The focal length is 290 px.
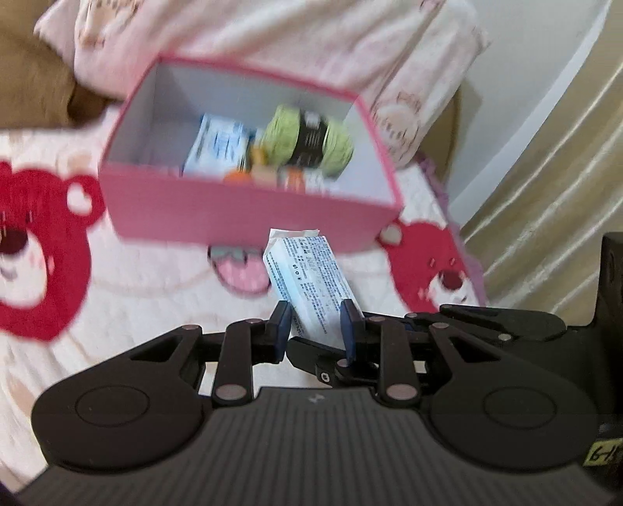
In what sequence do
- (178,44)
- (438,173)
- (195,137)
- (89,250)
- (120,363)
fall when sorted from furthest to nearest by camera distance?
1. (438,173)
2. (195,137)
3. (178,44)
4. (89,250)
5. (120,363)

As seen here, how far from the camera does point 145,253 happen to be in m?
0.253

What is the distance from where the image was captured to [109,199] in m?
0.194

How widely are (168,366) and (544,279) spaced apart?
2.483ft

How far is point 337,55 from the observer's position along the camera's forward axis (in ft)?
1.150

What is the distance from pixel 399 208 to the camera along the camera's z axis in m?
0.276

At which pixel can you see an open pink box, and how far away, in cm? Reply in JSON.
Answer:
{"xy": [241, 218], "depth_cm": 25.4}

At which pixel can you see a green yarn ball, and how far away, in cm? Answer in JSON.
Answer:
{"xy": [308, 140], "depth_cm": 34.5}

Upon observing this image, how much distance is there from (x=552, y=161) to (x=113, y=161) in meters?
0.787

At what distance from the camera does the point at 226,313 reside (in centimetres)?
25.7

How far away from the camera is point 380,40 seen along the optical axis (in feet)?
1.115

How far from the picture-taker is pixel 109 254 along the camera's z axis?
234mm

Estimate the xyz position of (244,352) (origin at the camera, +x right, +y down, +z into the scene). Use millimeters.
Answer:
(-21, 33, 81)

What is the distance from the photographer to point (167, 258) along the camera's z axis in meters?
0.262

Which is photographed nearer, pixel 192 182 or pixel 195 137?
pixel 192 182

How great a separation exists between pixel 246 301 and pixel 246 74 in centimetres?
27.1

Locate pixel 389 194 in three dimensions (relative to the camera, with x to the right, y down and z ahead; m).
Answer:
(0.081, -0.051, 0.305)

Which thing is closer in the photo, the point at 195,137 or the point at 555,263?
the point at 195,137

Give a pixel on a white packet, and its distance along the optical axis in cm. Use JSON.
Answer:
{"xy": [308, 280], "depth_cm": 16.6}

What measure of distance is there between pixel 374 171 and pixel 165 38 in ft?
1.040
